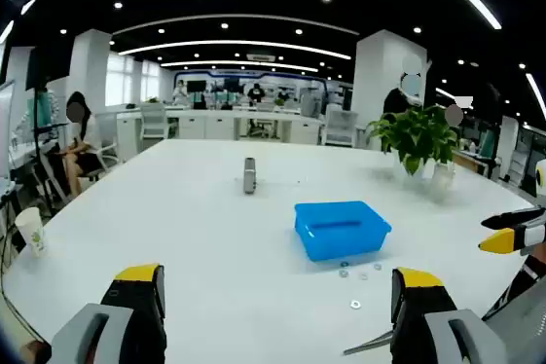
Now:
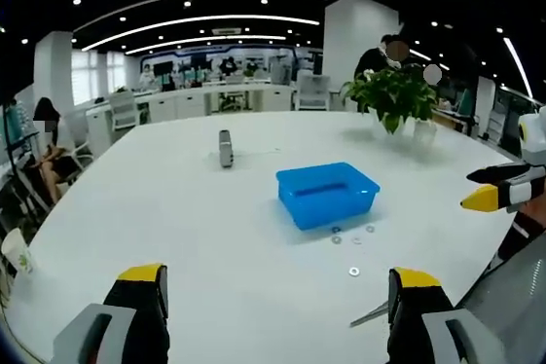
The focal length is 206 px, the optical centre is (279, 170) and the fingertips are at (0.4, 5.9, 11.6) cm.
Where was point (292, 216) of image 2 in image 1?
[305, 247]
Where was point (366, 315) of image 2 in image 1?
[361, 346]
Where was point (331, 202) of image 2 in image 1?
[343, 238]
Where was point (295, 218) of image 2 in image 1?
[307, 249]
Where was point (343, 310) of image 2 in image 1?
[341, 339]
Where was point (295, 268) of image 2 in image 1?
[301, 296]
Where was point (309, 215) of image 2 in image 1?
[322, 248]
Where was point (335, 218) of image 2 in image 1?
[346, 253]
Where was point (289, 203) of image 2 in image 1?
[303, 235]
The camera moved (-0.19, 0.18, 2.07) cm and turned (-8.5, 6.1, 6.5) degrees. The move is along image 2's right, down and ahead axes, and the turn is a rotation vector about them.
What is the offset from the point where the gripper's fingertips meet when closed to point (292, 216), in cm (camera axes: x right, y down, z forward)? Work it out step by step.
Same point in image 1: (305, 247)
Lens distortion: small
With the camera's turn undone = (305, 247) rotated by (8.5, -6.1, -6.5) degrees = (289, 211)
Disparity in y = 211 - 216 = -5 px, too small to triangulate
Depth ≈ 34.3 cm
Right of the camera ≈ 2.1 cm
Down from the camera ≈ 7.9 cm
Offset = (right, down, depth) - fingertips = (2.1, 7.9, 34.3) - (0.4, 5.9, 11.6) = (1.7, 2.0, 22.7) cm
Between the fingers? no
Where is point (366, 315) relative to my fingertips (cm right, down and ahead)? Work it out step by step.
Same point in image 1: (361, 346)
Lens distortion: too large to triangulate
Depth ≈ 18.5 cm
Right of the camera ≈ 10.3 cm
Down from the camera ≈ 17.5 cm
Offset = (right, down, depth) - fingertips = (10.3, 17.5, 18.5) - (0.4, 5.9, 11.6) = (9.9, 11.6, 6.9) cm
Between the fingers? no
